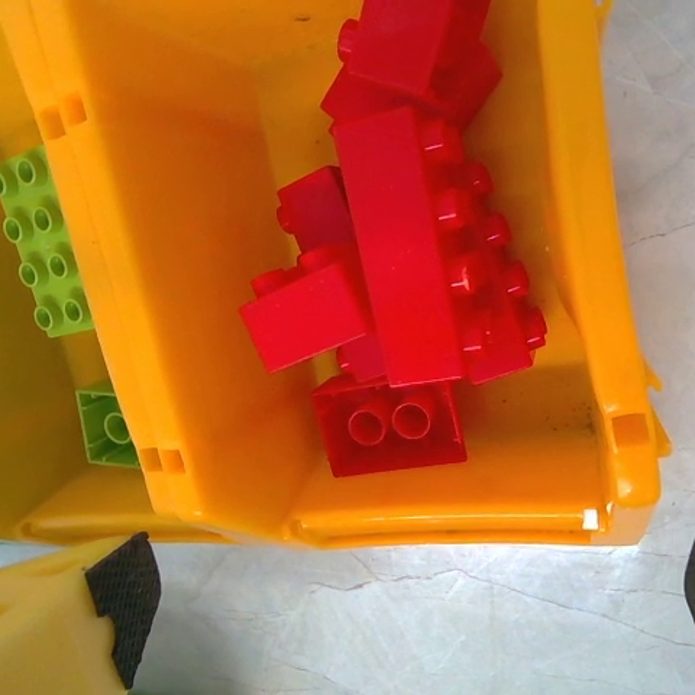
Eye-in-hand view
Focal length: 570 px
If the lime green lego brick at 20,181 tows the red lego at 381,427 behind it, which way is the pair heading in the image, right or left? Left.
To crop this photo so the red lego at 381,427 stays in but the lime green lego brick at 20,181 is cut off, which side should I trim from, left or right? Left.
